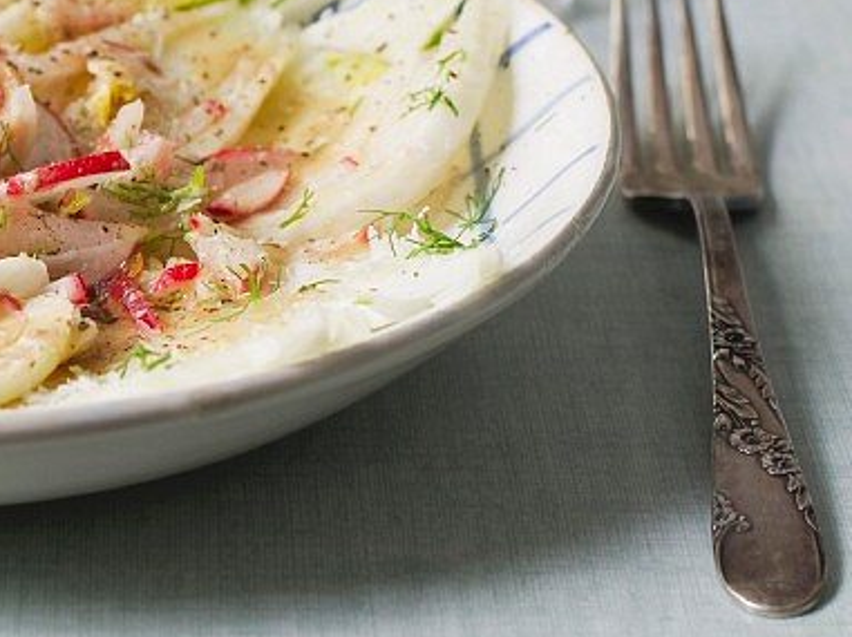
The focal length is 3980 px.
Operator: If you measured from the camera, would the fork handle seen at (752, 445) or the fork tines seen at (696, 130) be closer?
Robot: fork handle
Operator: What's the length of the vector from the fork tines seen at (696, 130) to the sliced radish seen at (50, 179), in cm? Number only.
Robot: 15.9
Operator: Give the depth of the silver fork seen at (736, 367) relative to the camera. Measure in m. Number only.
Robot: 0.678
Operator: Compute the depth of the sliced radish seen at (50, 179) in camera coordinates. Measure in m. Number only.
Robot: 0.679
